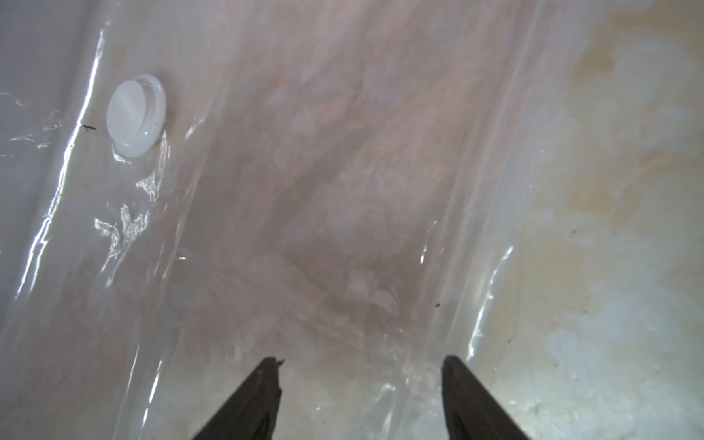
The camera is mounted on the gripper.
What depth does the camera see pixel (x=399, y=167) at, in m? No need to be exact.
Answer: 0.14 metres.
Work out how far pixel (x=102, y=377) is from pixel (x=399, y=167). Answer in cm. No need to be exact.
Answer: 25 centimetres.
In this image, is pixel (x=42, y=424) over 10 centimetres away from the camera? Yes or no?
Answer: Yes.
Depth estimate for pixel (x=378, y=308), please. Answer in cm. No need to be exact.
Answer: 14 centimetres.
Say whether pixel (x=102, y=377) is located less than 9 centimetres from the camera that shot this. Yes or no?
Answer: No.
